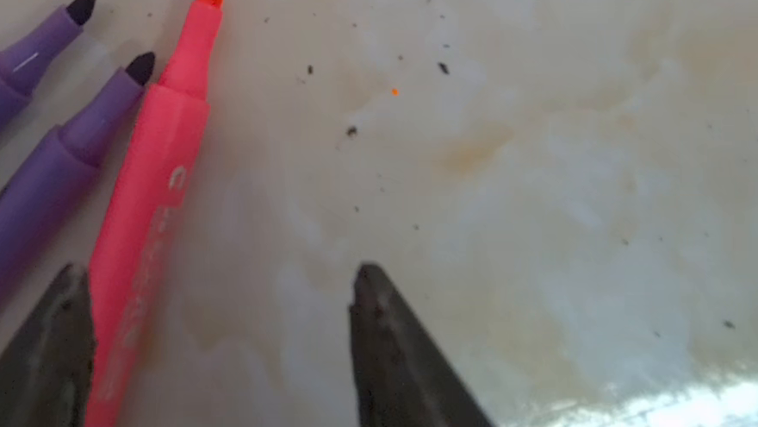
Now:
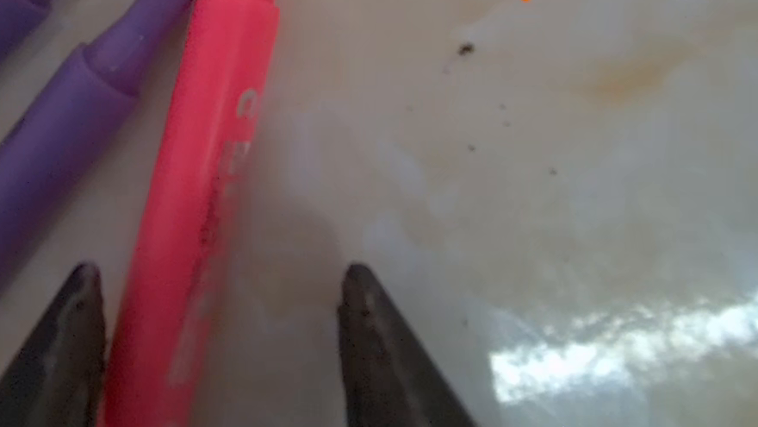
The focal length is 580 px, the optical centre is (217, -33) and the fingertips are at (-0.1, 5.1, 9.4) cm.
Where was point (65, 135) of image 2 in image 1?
[40, 200]
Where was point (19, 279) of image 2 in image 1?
out of view
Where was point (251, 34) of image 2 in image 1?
[186, 125]
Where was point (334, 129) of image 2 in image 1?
[252, 195]
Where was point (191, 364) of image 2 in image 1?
[117, 387]
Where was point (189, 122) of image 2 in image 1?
[137, 189]
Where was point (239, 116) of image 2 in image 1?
[171, 187]
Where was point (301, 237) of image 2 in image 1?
[224, 283]
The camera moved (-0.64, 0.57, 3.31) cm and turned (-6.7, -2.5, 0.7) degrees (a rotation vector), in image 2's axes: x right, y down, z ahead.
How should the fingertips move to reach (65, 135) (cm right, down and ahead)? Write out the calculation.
In image 1: (40, 200)
Lens distortion: small, but non-square pixels can throw off triangulation
Depth ≈ 9.9 cm
Right of the camera ≈ -2.6 cm
Down from the camera ≈ 2.7 cm
Offset = (right, down, depth) - fingertips = (-2.6, 2.7, 9.9) - (-0.1, 5.1, 9.4) = (-2.5, -2.4, 0.5) cm
Between the fingers? no
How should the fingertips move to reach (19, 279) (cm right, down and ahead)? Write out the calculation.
In image 1: out of view, so can't triangulate
Depth ≈ 11.0 cm
Right of the camera ≈ -3.7 cm
Down from the camera ≈ 5.5 cm
Offset = (right, down, depth) - fingertips = (-3.7, 5.5, 11.0) - (-0.1, 5.1, 9.4) = (-3.6, 0.4, 1.6) cm
Between the fingers? maybe
